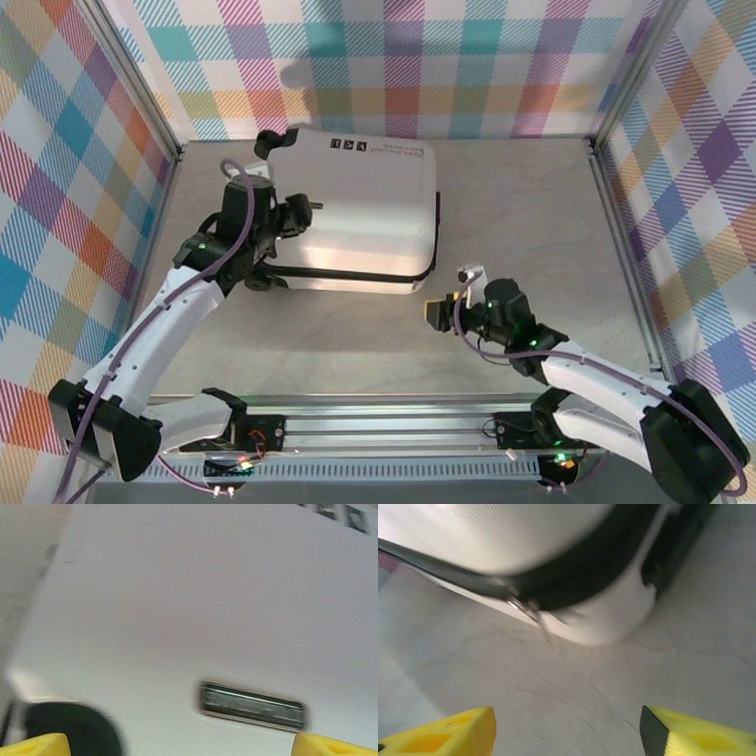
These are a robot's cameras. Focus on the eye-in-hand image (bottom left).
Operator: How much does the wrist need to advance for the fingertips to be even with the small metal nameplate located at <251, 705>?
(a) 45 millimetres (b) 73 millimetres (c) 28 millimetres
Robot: a
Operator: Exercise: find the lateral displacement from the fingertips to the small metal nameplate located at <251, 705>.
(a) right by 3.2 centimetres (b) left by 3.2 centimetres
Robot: a
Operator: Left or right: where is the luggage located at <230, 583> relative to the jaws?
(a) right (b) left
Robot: a
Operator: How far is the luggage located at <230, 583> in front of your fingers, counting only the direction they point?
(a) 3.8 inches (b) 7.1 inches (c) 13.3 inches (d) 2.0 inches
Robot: a
